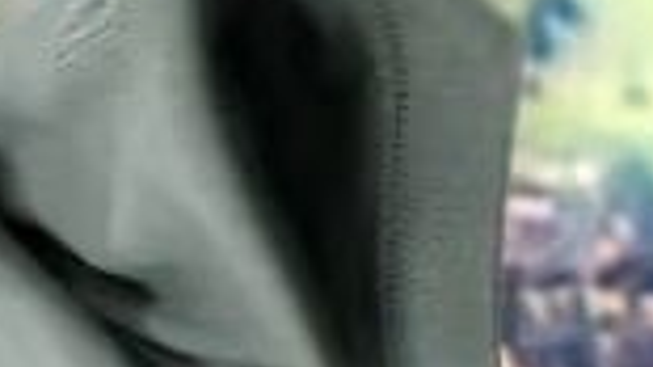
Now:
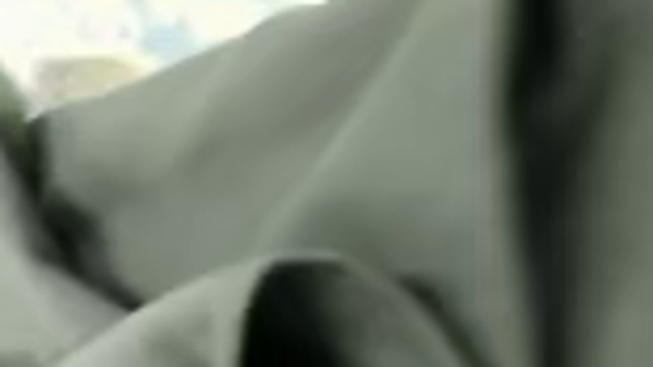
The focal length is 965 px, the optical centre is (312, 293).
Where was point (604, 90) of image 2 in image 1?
[347, 43]
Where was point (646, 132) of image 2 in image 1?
[380, 81]
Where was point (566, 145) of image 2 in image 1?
[325, 94]
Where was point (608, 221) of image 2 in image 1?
[360, 162]
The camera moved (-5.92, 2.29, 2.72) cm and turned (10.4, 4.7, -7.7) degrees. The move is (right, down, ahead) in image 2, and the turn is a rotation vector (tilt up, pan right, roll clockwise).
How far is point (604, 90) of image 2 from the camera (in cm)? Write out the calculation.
Same point in image 1: (347, 43)
Lens distortion: small
Without the rotation = (347, 43) rotated by (-10.4, -4.7, 7.7) degrees = (289, 225)
Shift in x = 289 − 604 = -315 px
Pixels from centre = 289 − 312 = -23 px
Depth = (focal length × move right − pixels from centre × move ahead) ÷ shift = (965 × (-5.92) − (-23) × 2.72) ÷ (-315) = (-5712.8 − (-62.56)) ÷ (-315) = -5650.24 ÷ (-315) = 17.9 cm
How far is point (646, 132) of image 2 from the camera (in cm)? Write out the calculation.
Same point in image 1: (380, 81)
Lens distortion: small
Without the rotation = (380, 81) rotated by (-10.4, -4.7, 7.7) degrees = (316, 265)
Shift in x = 316 − 646 = -330 px
Pixels from centre = 316 − 312 = 4 px
Depth = (focal length × move right − pixels from centre × move ahead) ÷ shift = (965 × (-5.92) − 4 × 2.72) ÷ (-330) = (-5712.8 − 10.88) ÷ (-330) = -5723.68 ÷ (-330) = 17.3 cm
